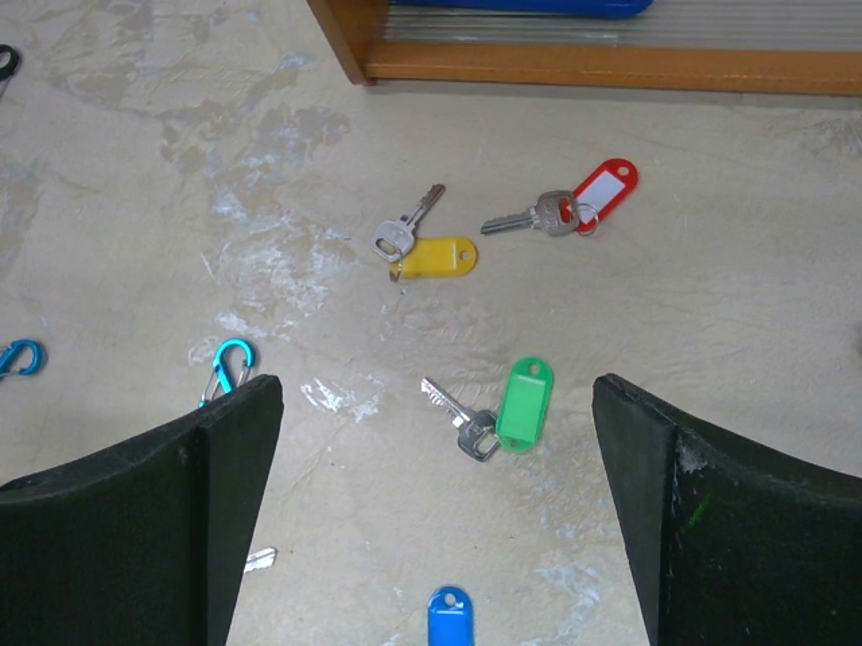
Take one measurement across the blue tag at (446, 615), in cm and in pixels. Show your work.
Real size ~ 2.3 cm
Edge pixels: (427, 615), (473, 615)
Size in pixels = 473 - 427 = 46 px
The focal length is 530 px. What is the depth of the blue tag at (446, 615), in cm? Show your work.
Depth = focal length * real size / size in pixels = 530 * 2.3 / 46 = 26.5 cm
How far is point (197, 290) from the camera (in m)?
0.315
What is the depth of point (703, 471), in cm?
8.8
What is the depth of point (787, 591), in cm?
6.7
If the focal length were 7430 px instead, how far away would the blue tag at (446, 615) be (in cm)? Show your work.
Depth = focal length * real size / size in pixels = 7430 * 2.3 / 46 = 371.5 cm
